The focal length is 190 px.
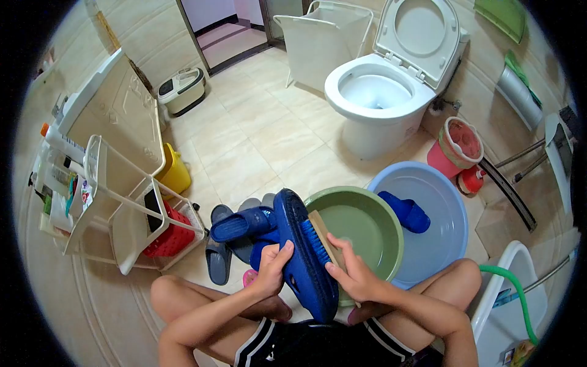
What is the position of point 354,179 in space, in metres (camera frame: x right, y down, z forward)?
(0.259, -0.024, 0.862)

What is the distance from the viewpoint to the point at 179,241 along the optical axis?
645 millimetres

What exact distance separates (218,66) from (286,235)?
1.619 metres

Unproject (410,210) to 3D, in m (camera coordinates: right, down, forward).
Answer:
(0.444, 0.103, 0.654)

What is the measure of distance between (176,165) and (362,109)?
0.785 m

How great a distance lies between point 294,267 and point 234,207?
594 mm

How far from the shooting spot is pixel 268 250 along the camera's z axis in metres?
0.305

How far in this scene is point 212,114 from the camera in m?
1.082

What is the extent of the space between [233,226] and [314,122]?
2.267 ft

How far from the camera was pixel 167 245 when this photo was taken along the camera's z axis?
1.910 feet

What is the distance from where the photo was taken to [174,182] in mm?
747

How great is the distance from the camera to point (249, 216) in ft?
2.057

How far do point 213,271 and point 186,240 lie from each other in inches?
7.09

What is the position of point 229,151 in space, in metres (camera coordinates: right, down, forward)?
(-0.376, -0.181, 0.957)

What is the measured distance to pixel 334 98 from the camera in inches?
21.91

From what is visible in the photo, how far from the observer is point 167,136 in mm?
1002

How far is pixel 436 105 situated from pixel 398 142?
1.034 ft

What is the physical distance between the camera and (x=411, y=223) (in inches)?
24.61
